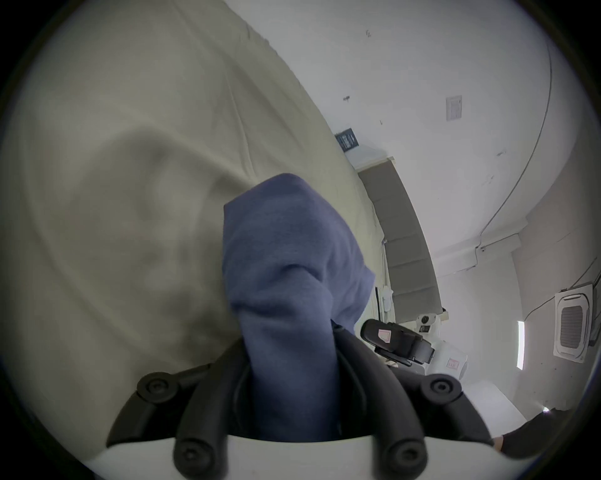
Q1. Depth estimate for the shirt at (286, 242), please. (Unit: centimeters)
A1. 8.2

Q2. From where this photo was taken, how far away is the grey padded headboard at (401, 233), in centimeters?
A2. 98.6

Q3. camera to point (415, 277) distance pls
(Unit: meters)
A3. 0.859

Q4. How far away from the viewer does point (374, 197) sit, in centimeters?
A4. 116.1

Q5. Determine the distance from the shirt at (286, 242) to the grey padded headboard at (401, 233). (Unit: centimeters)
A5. 110.1

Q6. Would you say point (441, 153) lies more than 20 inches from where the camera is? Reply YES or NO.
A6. YES

